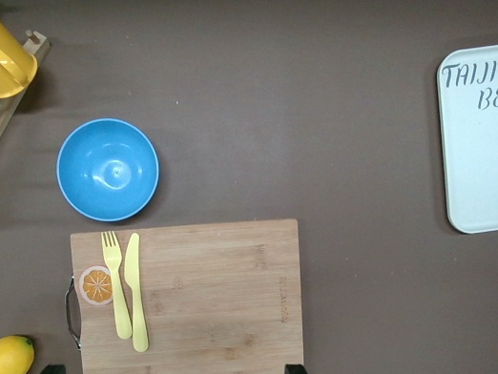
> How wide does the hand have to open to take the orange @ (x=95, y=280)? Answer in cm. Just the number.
4.6
